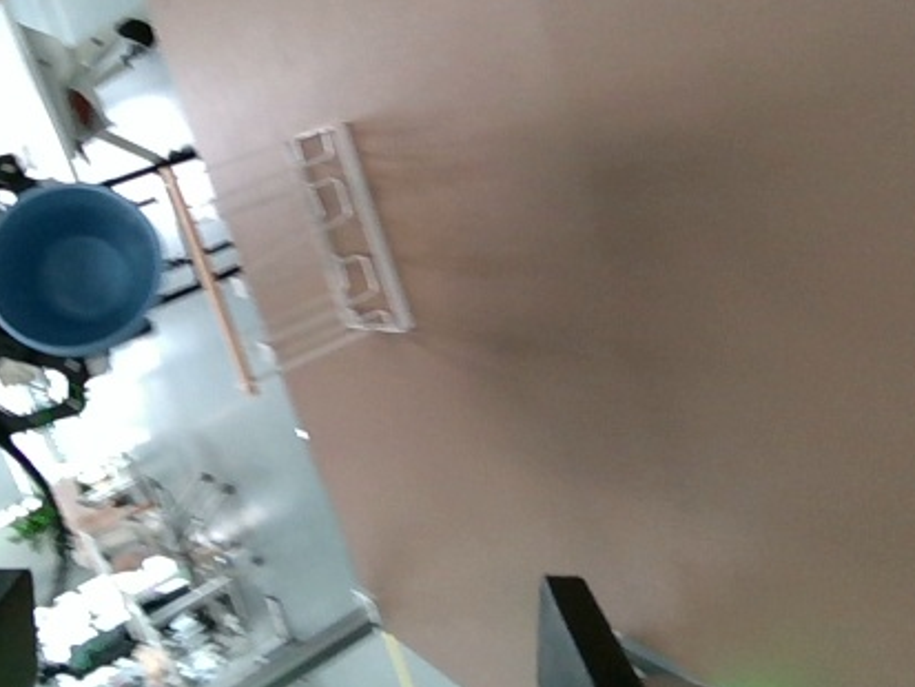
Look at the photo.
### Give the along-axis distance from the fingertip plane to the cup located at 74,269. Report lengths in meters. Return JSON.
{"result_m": 0.205}

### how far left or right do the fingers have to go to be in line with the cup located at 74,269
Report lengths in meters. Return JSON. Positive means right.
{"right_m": -0.104}

